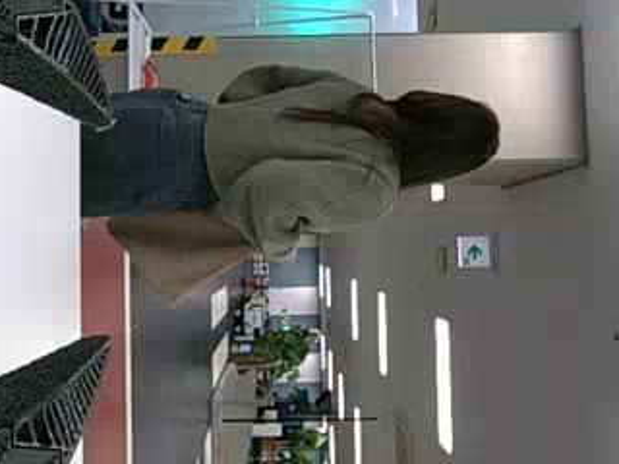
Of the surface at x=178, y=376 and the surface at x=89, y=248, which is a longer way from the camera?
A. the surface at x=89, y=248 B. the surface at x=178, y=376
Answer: B
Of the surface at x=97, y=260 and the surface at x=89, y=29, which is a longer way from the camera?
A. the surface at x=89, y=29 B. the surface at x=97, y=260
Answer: B
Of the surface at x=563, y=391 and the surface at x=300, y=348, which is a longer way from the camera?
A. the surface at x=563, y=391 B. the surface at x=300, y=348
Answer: B
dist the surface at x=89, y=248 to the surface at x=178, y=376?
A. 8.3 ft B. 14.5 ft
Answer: A
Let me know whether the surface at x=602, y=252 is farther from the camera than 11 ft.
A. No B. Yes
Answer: A
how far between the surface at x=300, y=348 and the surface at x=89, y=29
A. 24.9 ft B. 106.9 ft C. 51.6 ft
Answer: A
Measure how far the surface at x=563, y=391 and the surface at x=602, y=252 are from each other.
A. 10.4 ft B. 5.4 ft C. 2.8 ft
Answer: C
